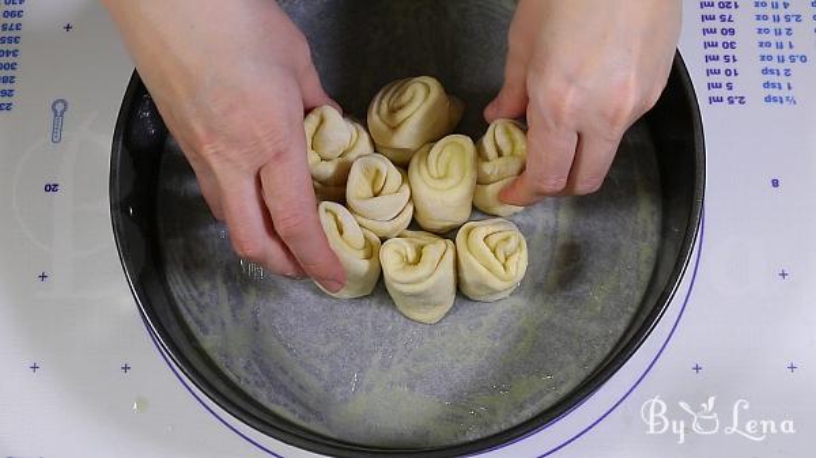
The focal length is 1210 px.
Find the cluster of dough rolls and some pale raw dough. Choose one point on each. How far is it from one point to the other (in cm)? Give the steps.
Cluster of dough rolls: at (418, 199), depth ≈ 57.6 cm
Pale raw dough: at (444, 182), depth ≈ 57.0 cm
Offset across the image ≈ 1.4 cm
Depth offset = 57.6 - 57.0 = 0.6 cm
Straight-line distance = √(offset across the image² + depth offset²) = √(1.4² + 0.6²) = 1.5 cm
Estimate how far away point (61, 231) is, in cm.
59.6
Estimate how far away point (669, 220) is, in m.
0.574
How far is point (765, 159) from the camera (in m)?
0.587
